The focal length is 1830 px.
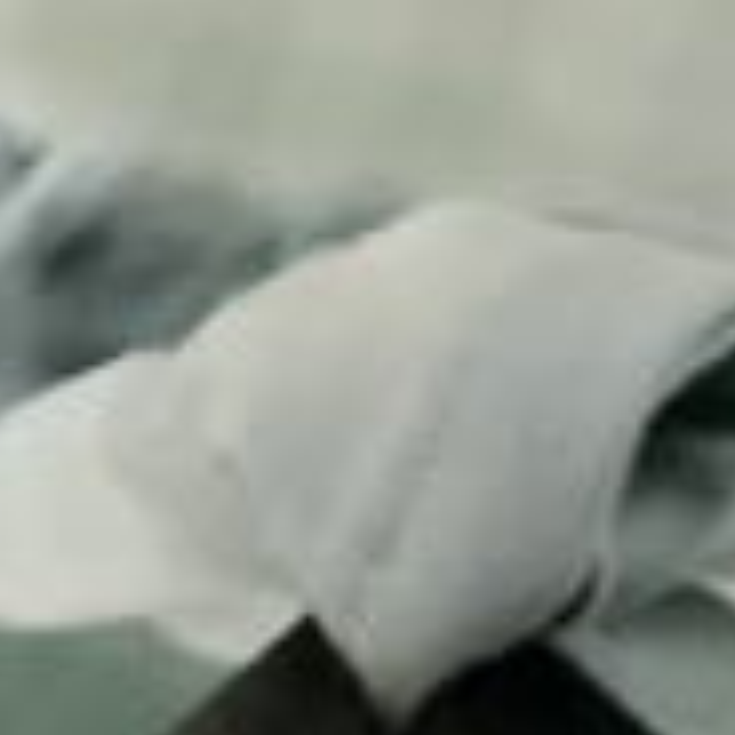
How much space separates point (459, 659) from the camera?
0.167m

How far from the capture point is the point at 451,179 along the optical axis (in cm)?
51.5

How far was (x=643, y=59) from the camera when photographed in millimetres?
495

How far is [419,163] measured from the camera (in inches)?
20.48

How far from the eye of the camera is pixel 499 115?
51.3 cm

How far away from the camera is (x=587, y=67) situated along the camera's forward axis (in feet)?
1.647
